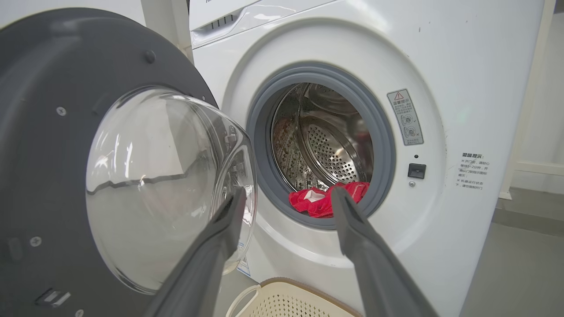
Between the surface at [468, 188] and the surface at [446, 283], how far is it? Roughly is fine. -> 16 centimetres
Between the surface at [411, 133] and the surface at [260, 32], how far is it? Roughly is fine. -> 30 centimetres
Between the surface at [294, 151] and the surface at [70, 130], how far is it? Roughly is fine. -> 65 centimetres
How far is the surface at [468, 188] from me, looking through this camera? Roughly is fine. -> 27 centimetres
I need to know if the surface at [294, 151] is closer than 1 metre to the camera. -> Yes
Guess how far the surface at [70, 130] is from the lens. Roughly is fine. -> 17 centimetres
